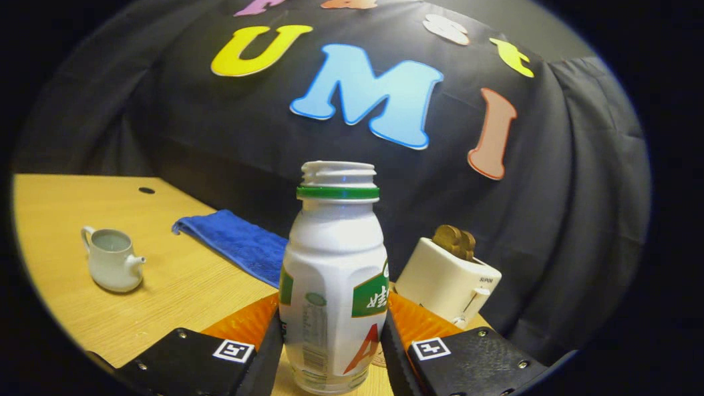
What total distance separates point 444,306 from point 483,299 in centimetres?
8.3

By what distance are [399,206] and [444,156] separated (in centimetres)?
18.8

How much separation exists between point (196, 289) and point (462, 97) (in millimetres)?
783

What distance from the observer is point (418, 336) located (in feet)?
0.253

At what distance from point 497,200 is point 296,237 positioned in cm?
63.0

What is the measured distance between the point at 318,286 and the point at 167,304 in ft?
0.822

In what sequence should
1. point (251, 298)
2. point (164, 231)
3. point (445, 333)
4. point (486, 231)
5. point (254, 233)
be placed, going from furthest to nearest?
point (486, 231) → point (254, 233) → point (164, 231) → point (251, 298) → point (445, 333)

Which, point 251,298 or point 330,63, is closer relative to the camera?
point 251,298

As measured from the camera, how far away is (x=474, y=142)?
20.14 inches

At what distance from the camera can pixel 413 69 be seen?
0.490 metres

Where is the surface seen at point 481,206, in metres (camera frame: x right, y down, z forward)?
(0.366, 0.026, 0.526)

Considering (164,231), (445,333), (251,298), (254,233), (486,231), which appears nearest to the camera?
(445,333)

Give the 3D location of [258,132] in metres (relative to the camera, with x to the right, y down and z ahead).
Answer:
(-0.241, -0.197, 0.500)

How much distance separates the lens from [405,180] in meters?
0.510

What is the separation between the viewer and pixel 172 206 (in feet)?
1.443

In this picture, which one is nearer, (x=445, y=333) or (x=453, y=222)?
(x=445, y=333)

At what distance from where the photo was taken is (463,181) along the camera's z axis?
1.699ft

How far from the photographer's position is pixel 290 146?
0.501 m

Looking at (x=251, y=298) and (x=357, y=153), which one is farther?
(x=357, y=153)

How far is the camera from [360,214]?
92 mm

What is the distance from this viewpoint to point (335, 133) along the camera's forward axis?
497 millimetres

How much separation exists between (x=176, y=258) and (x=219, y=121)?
0.449 m

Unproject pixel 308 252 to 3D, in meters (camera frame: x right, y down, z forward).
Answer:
(-0.018, 0.026, 0.085)
